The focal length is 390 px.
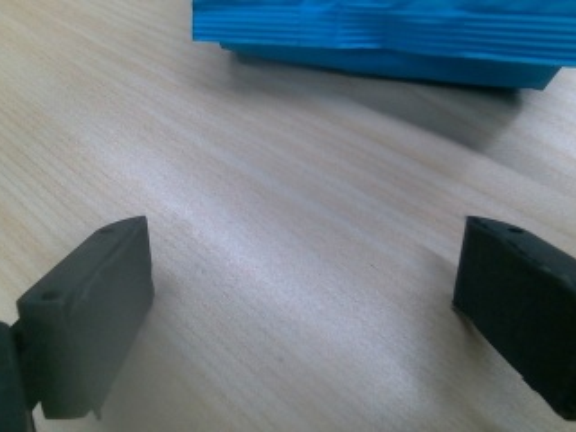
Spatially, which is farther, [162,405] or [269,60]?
[269,60]

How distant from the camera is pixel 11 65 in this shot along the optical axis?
141mm

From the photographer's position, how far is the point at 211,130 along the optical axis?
12.9cm

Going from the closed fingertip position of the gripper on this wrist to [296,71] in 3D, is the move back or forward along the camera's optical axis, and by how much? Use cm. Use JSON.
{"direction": "forward", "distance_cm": 3.0}

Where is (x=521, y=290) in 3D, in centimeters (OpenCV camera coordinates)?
(4.2, 1.4, 7.3)

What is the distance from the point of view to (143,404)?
90 mm

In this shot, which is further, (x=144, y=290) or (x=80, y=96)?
(x=80, y=96)

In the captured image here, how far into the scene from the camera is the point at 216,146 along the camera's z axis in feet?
0.413

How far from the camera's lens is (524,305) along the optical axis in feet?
0.235

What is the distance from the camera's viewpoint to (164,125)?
0.129 metres

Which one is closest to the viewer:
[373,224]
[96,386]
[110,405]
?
[96,386]

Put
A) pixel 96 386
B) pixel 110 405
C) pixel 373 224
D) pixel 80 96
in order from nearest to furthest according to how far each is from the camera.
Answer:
1. pixel 96 386
2. pixel 110 405
3. pixel 373 224
4. pixel 80 96

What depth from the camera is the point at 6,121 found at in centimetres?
12.9

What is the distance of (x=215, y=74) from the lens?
14.1 cm

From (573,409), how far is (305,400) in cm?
5.1

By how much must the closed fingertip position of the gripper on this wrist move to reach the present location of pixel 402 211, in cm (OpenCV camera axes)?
(3.0, -0.8, 0.4)

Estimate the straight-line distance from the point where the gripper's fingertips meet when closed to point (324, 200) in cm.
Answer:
1.4

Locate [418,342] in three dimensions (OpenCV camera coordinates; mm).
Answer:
(32, 32, 99)

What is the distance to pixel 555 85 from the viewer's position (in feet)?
0.467

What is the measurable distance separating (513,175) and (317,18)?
0.252 feet

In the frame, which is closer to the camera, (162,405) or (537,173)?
(162,405)

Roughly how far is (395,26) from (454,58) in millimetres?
21

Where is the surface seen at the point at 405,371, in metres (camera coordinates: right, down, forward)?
(0.028, 0.037, 0.095)

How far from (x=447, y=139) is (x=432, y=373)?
0.073m

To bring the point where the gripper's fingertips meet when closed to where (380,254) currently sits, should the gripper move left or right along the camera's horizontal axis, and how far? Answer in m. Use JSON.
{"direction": "right", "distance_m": 0.022}

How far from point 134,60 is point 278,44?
0.196ft
